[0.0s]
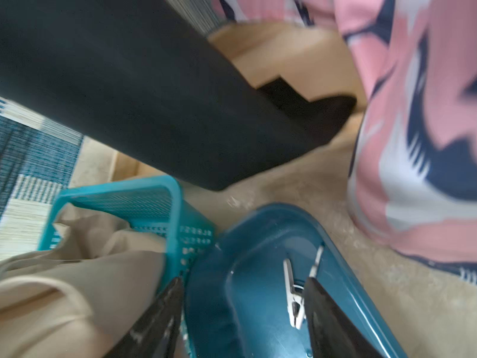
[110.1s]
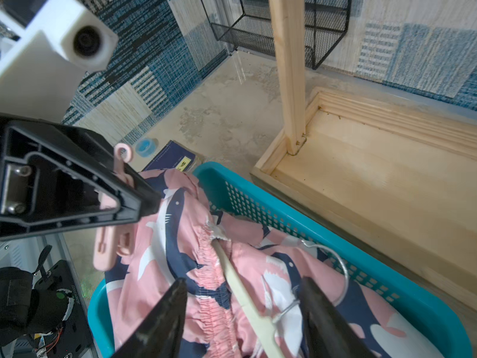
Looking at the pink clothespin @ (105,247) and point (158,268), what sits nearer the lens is the pink clothespin @ (105,247).
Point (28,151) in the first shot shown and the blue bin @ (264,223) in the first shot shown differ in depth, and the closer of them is the blue bin @ (264,223) in the first shot shown.
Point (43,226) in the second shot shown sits 12.8 cm from the camera.
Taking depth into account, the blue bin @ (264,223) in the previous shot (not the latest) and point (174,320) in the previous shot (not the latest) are 14.9 cm apart.
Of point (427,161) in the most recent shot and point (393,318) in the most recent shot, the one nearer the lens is point (393,318) in the most recent shot.
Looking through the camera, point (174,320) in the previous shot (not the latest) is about 7.7 cm away.
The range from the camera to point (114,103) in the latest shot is 58.1 cm.
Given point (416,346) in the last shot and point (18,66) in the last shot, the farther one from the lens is point (416,346) in the last shot.
